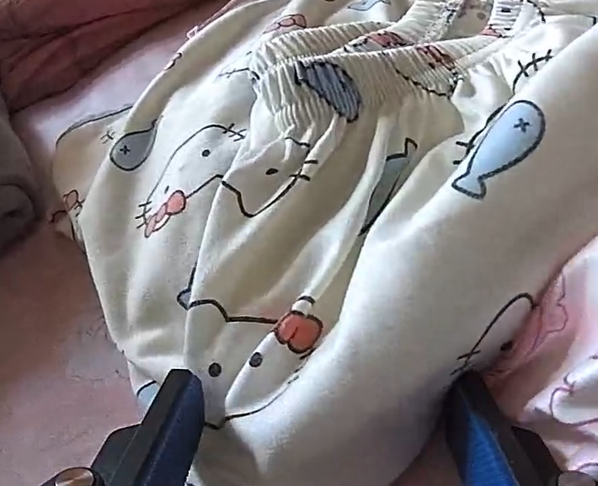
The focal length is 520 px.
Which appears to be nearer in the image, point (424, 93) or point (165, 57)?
point (424, 93)

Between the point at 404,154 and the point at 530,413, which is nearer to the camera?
the point at 530,413

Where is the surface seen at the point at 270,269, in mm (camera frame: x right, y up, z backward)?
(-7, -6, -123)

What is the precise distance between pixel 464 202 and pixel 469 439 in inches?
1.89

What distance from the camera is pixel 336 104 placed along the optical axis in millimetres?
140

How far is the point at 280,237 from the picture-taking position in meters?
0.125

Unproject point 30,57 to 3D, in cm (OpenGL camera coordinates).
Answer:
(-24.8, 17.0, -40.9)

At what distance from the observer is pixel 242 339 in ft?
0.385

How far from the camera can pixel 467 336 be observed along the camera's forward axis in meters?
0.100

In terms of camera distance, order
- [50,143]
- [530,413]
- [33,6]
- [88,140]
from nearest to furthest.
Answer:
1. [530,413]
2. [88,140]
3. [50,143]
4. [33,6]

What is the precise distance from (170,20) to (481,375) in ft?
1.345

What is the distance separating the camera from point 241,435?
4.18 inches

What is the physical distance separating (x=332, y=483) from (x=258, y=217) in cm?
6.5

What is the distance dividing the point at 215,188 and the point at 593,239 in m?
0.114

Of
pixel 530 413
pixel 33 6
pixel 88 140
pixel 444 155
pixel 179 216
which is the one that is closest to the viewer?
pixel 530 413

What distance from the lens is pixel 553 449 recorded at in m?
0.087

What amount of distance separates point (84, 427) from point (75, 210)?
0.096 metres

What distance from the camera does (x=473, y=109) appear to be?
13.8cm

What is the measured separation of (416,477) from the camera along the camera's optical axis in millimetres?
109

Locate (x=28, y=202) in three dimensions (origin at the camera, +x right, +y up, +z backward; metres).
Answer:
(-0.147, 0.022, -0.253)

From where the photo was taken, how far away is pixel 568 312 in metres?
0.095

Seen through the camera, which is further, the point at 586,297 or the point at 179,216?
the point at 179,216
